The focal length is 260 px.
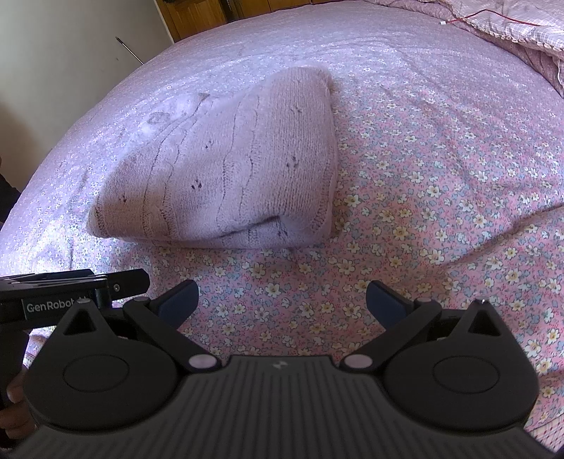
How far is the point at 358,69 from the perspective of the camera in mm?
383

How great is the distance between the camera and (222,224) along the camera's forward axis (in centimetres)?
18.1

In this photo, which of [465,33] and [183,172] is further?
[465,33]

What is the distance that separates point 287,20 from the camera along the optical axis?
88.2 cm

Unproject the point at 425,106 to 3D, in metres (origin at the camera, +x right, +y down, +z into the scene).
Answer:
(0.191, -0.152, 0.284)

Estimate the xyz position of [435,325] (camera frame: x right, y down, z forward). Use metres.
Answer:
(0.052, 0.035, 0.073)

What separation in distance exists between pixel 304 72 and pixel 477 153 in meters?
0.213

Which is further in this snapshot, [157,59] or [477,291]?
[157,59]

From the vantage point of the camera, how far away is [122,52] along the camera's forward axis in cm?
200.3

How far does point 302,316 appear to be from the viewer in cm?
17.7

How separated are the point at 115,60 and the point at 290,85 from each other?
9.259 feet

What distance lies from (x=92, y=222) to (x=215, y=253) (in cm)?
11.4

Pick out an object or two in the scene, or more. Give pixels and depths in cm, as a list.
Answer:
- sweater [229,176]: 18.7 cm
- cream wall [88,42]: 152.7 cm

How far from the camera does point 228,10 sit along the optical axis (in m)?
2.456

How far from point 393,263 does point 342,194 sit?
80mm

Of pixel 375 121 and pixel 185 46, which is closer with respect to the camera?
pixel 375 121

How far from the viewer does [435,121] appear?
0.262m

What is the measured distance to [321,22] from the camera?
72.7 cm
